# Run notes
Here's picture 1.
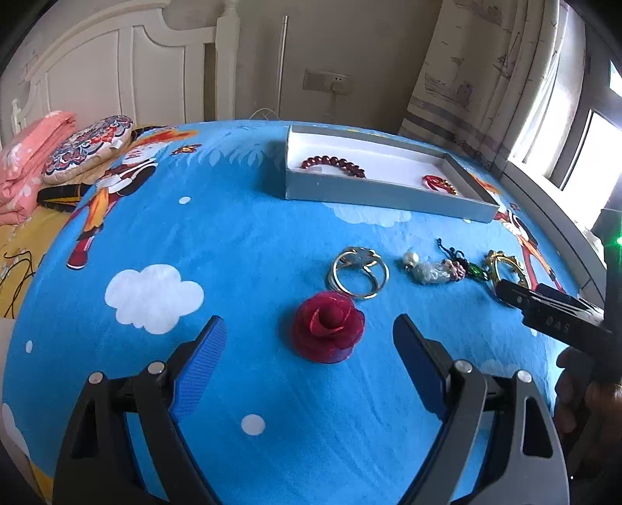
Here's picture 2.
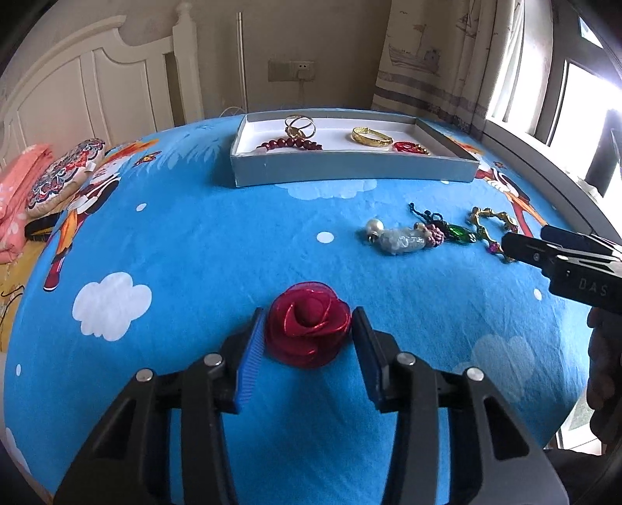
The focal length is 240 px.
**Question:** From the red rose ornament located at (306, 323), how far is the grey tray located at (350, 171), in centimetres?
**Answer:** 16.7cm.

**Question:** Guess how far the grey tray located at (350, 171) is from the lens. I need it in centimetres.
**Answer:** 22.3cm.

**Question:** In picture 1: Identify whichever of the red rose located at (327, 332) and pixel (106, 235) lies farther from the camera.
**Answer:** Pixel (106, 235).

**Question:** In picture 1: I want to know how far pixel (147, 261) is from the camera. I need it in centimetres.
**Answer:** 16.6cm.

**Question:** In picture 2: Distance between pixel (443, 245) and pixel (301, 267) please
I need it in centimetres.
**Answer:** 11.7cm.

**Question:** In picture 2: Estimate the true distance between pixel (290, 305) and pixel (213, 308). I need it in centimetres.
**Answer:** 5.4cm.

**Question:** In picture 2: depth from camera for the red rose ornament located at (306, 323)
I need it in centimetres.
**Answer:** 10.8cm.

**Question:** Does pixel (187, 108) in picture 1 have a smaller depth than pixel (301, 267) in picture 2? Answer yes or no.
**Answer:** No.

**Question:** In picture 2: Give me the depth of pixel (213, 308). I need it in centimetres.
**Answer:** 13.4cm.

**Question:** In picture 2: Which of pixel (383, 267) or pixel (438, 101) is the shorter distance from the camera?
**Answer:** Pixel (383, 267).

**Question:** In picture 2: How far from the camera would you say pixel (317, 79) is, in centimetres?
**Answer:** 75.1cm.

